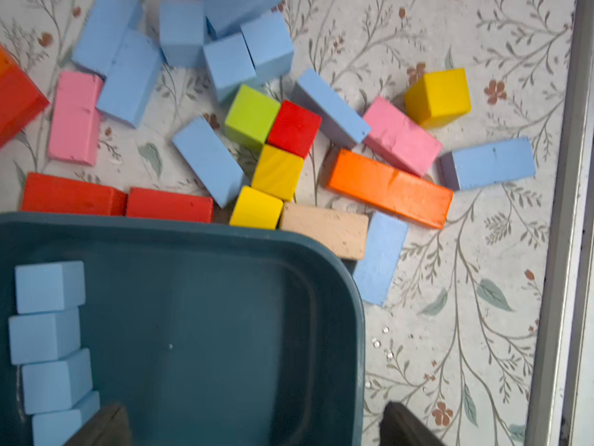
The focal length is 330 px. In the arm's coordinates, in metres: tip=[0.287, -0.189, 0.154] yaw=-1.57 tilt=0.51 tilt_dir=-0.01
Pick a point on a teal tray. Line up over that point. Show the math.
Teal tray: at (223, 319)
Going straight down, the gripper lands at: (260, 317)
Offset right in the image ≈ -0.026 m
Offset up in the image ≈ -0.001 m
Image right, in the arm's axes = (cos(yaw), sin(yaw)) = (cos(-1.57), sin(-1.57)) = (0.001, -1.000)
Image up, in the arm's axes = (-sin(yaw), cos(yaw)) = (1.000, 0.001)
Move = offset right * image right + offset up * image up = -0.026 * (0.001, -1.000) + (-0.001) * (1.000, 0.001) = (-0.001, 0.026) m
New position = tip + move = (0.287, -0.189) + (-0.001, 0.026) = (0.286, -0.163) m
Length of the move = sqrt((-0.001)^2 + 0.026^2) = 0.026 m
Lined up before moving (within 0.02 m)? 0.026 >= 0.02, so no
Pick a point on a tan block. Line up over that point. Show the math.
Tan block: at (337, 228)
Going straight down, the gripper lands at: (260, 317)
Offset right in the image ≈ 0.051 m
Offset up in the image ≈ 0.059 m
Image right, in the arm's axes = (cos(yaw), sin(yaw)) = (cos(-1.57), sin(-1.57)) = (0.001, -1.000)
Image up, in the arm's axes = (-sin(yaw), cos(yaw)) = (1.000, 0.001)
Move = offset right * image right + offset up * image up = 0.051 * (0.001, -1.000) + 0.059 * (1.000, 0.001) = (0.059, -0.051) m
New position = tip + move = (0.287, -0.189) + (0.059, -0.051) = (0.346, -0.240) m
Length of the move = sqrt(0.059^2 + (-0.051)^2) = 0.078 m
Lined up before moving (within 0.02 m)? 0.078 >= 0.02, so no
